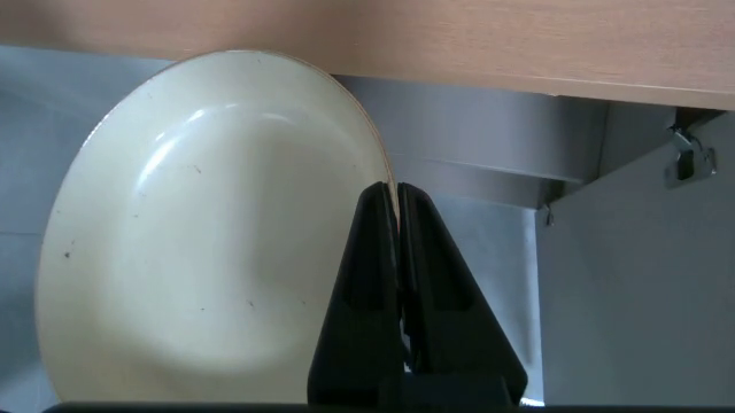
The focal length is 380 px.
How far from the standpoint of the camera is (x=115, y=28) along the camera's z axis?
260 millimetres

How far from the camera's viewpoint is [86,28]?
26.5 cm

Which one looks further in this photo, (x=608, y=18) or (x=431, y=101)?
(x=431, y=101)

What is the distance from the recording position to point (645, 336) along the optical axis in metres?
0.338

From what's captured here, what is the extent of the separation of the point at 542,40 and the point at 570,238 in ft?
1.508

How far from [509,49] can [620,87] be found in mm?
58

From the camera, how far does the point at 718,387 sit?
24.7 centimetres

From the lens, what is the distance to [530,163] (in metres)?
0.545

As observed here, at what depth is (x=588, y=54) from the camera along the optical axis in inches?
7.64

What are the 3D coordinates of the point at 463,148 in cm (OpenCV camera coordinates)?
(14.5, -8.5, 56.7)

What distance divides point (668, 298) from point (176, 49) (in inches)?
16.32

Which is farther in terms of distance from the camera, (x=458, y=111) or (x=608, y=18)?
(x=458, y=111)

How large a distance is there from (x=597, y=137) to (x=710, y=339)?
1.140ft

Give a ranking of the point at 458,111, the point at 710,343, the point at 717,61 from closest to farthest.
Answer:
the point at 717,61 < the point at 710,343 < the point at 458,111

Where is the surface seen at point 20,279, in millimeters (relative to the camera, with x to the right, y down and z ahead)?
(-565, 121, 608)

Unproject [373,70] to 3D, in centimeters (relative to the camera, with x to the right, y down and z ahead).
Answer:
(0.4, -7.7, 21.5)

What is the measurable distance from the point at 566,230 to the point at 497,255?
1.082 feet

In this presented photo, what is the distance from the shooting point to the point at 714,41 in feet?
0.605

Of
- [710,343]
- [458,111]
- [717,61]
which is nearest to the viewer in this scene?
[717,61]

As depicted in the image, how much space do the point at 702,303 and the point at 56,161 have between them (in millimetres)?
804

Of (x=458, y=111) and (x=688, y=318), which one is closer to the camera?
(x=688, y=318)

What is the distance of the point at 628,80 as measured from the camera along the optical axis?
0.187 m

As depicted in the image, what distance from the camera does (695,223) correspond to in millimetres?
274
